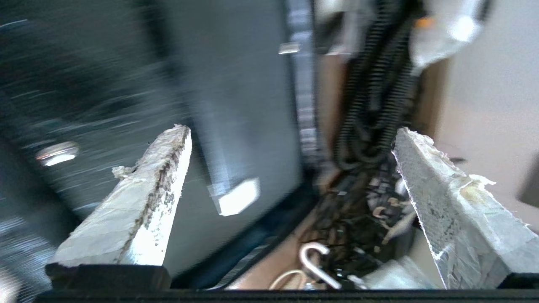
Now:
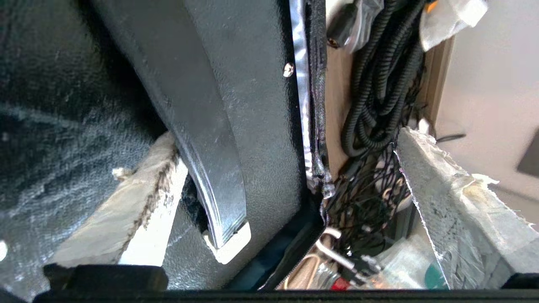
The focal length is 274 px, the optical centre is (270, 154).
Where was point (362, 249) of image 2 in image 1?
[353, 271]
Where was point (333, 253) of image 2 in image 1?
[321, 273]
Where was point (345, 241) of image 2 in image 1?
[335, 261]
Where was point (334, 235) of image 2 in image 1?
[321, 251]
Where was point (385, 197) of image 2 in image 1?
[379, 216]
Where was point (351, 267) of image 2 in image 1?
[338, 287]
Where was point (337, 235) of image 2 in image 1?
[325, 252]
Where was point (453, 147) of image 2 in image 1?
hidden
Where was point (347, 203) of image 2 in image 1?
[338, 219]
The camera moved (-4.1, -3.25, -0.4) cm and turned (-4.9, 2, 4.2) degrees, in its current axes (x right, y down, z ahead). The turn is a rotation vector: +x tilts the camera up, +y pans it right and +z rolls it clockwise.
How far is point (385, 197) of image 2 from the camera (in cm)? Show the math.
Same point in image 1: (379, 216)
Lens distortion: small
Without the rotation = (379, 216) rotated by (4.9, -2, -4.2) degrees = (370, 184)
Shift in x = 370 - 385 = -15 px
Pixels from centre = 370 - 270 = 100 px
Depth = (focal length · move right - pixels from centre · move ahead) / shift = (274 · (-4.1) - 100 · (-0.4)) / (-15) = (-1123.4 - (-40)) / (-15) = -1083.4 / (-15) = 72.2 cm
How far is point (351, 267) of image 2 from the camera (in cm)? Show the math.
Same point in image 1: (338, 287)
Lens distortion: small
Without the rotation = (338, 287) rotated by (4.9, -2, -4.2) degrees = (334, 254)
Shift in x = 334 - 351 = -17 px
Pixels from centre = 334 - 270 = 64 px
Depth = (focal length · move right - pixels from centre · move ahead) / shift = (274 · (-4.1) - 64 · (-0.4)) / (-17) = (-1123.4 - (-25.6)) / (-17) = -1097.8 / (-17) = 64.6 cm
